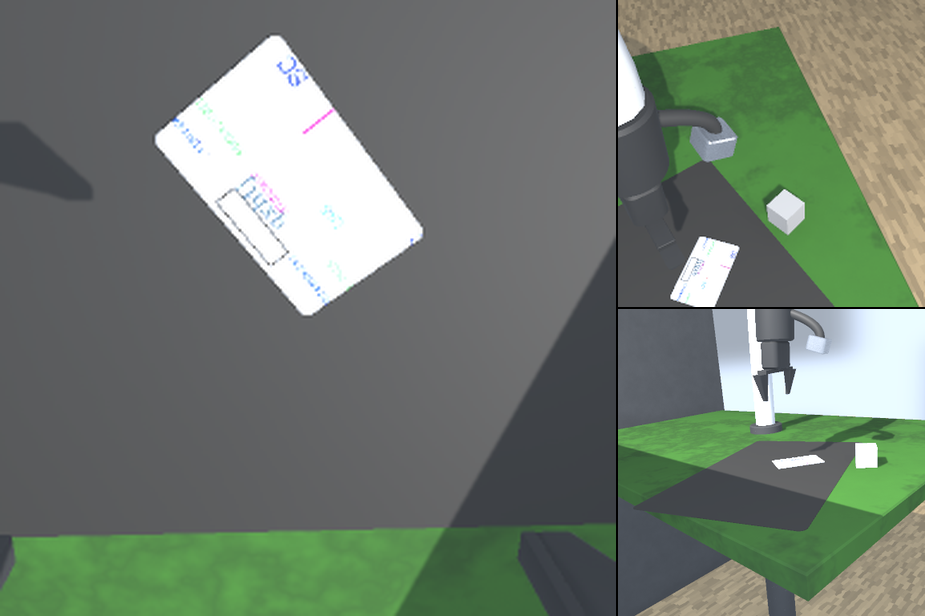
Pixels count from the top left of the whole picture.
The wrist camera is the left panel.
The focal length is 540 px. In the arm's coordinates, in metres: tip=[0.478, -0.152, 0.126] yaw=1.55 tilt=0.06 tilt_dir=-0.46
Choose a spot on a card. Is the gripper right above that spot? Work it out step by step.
Card: pixel (290, 177)
Spot straight below the gripper: (273, 277)
Gap right in the image: about 0.005 m
Gap up in the image: about 0.038 m
Image right, in the arm's axes = (cos(yaw), sin(yaw)) = (cos(1.55), sin(1.55)) = (0.021, 1.000)
Image up, in the arm's axes = (-sin(yaw), cos(yaw)) = (-1.000, 0.021)
Move = gap right * image right + gap up * image up = 0.005 * (0.021, 1.000) + 0.038 * (-1.000, 0.021) = (-0.038, 0.006) m
New position = tip + move = (0.478, -0.152) + (-0.038, 0.006) = (0.440, -0.146) m
Length of the move = sqrt((-0.038)^2 + 0.006^2) = 0.038 m
Lined up (within 0.02 m)? 0.038 >= 0.02, so no
